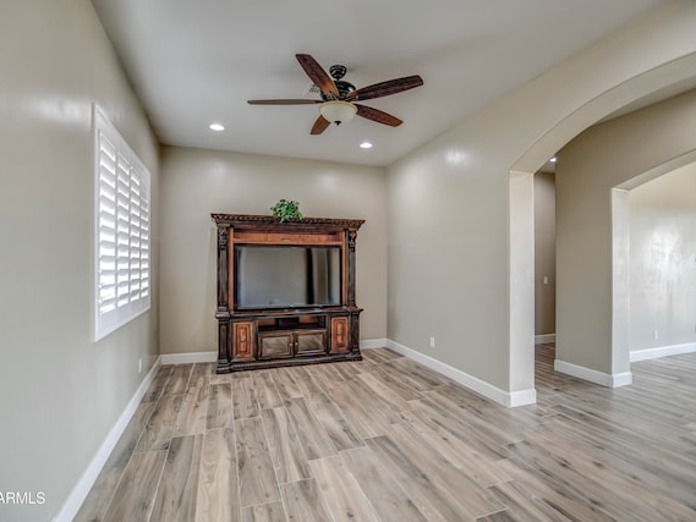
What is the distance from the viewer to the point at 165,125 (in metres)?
3.94

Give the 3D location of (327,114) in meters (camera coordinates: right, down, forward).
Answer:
(-0.17, -1.20, 2.82)

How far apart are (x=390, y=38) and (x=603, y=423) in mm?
3510

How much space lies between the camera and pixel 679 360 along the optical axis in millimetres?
4764

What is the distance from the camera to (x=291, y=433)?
2.75m

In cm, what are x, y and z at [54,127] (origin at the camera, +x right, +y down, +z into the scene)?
(-141, -64, 166)

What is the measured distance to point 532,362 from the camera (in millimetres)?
3387

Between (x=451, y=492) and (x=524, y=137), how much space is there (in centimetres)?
284

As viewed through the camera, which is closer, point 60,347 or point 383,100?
point 60,347

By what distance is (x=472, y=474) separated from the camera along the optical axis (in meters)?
2.21

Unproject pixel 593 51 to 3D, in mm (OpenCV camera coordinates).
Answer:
(1765, -1501, 2467)

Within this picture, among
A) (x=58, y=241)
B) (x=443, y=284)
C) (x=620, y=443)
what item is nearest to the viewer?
(x=58, y=241)

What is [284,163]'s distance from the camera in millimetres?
5158

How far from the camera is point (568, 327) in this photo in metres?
4.27

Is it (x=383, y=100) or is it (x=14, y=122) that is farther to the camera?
(x=383, y=100)

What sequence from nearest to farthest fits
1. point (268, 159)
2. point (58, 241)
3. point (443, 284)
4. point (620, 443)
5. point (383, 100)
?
point (58, 241)
point (620, 443)
point (383, 100)
point (443, 284)
point (268, 159)

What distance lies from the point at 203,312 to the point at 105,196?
274 centimetres

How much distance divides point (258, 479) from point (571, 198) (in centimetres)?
450

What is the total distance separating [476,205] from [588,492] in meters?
2.56

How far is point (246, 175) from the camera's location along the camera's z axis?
498 cm

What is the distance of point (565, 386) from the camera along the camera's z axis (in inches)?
149

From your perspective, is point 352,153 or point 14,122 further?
point 352,153

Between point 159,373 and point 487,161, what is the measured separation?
4.49 m
